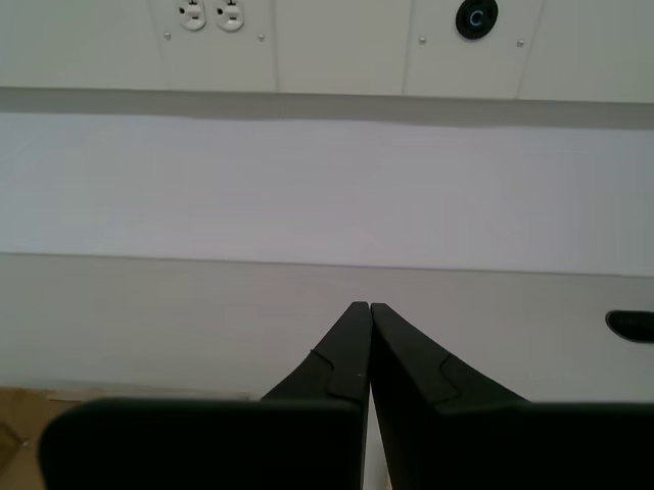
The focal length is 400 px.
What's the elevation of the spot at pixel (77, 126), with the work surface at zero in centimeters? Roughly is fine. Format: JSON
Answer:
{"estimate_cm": 24}
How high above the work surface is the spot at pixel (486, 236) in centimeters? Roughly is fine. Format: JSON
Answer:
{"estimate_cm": 8}
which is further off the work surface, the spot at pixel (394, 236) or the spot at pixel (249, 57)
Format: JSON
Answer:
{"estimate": "spot at pixel (249, 57)"}
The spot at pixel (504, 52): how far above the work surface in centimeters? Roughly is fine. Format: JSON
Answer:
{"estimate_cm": 35}
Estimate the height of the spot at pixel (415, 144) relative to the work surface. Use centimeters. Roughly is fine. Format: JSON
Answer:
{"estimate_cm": 23}
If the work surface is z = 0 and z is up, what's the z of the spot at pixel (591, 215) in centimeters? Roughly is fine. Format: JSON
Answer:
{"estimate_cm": 12}
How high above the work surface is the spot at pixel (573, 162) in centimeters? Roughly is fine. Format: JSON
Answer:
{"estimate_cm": 20}
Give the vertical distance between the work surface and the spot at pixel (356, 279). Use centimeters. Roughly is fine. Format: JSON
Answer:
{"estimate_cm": 0}
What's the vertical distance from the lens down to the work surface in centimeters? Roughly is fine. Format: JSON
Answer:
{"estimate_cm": 45}
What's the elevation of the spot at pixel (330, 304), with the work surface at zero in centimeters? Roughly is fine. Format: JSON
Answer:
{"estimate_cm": 0}
